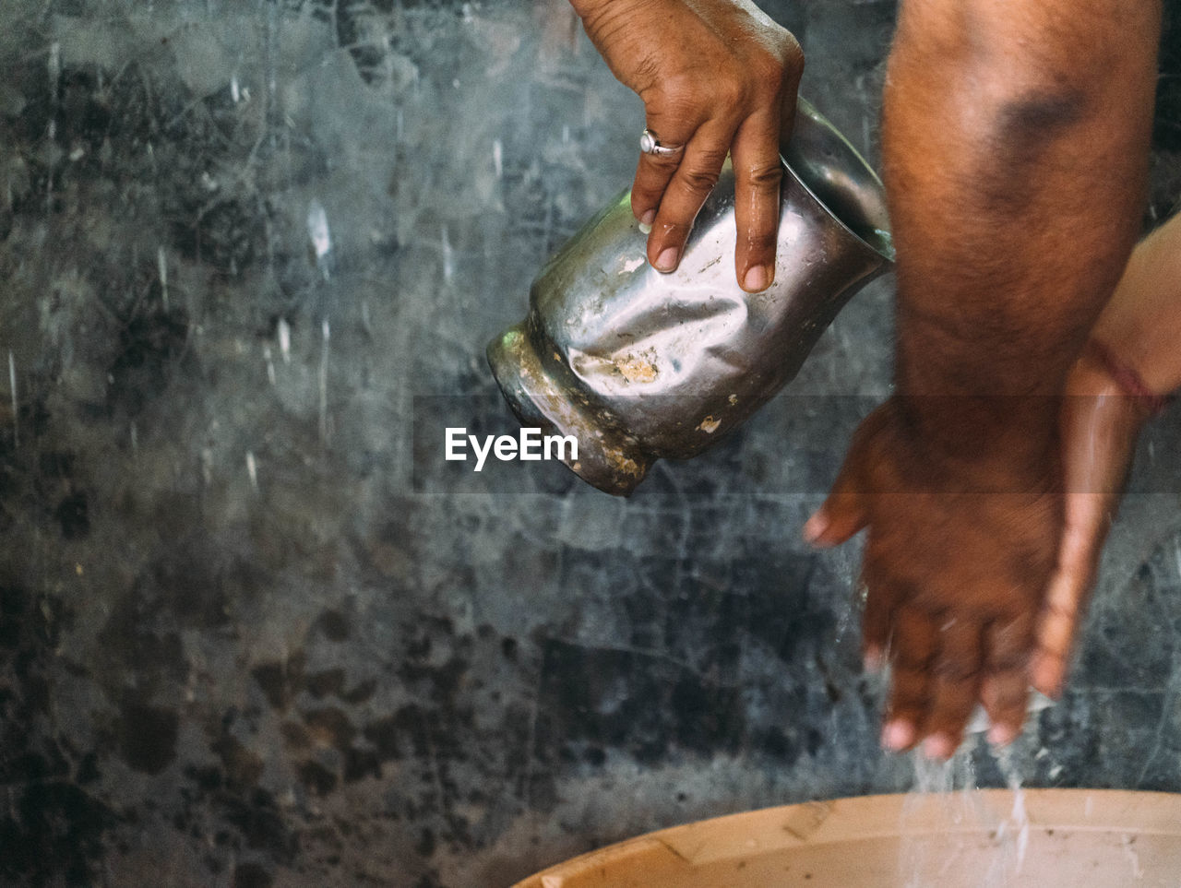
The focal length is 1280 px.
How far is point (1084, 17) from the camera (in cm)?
51.7
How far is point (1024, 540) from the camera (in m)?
0.662
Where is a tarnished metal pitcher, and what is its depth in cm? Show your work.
Location: (690, 315)
Endpoints: (527, 425), (881, 184)
Apparent size = sqrt((881 - 527)**2 + (425 - 184)**2) = 428 px
Real size ~ 20.0 cm
Depth = focal length * real size / apparent size = 1280 * 20.0 / 428 = 59.8 cm
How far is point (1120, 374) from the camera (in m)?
0.761
